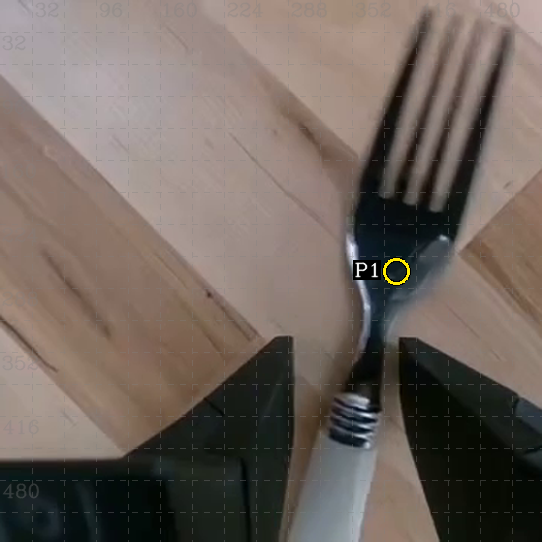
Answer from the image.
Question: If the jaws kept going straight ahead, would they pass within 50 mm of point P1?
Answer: yes

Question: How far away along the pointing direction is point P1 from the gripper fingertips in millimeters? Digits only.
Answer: 6

